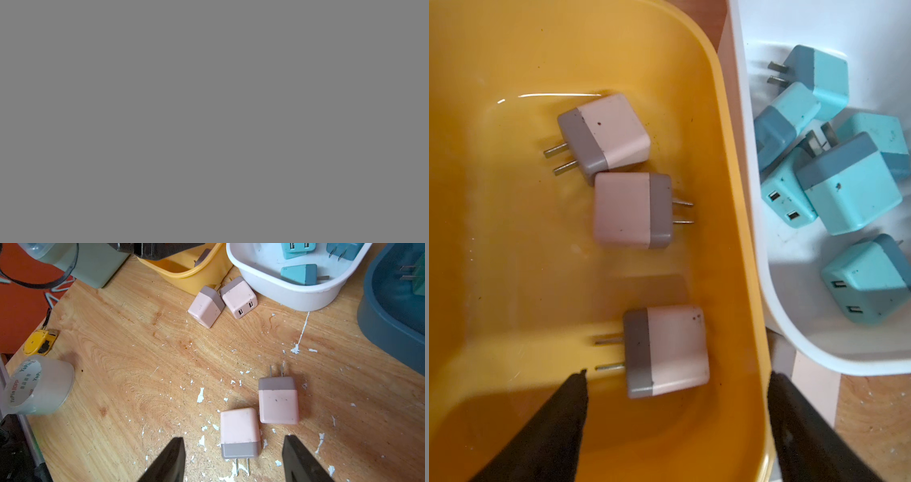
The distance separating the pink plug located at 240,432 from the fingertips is 10 centimetres.
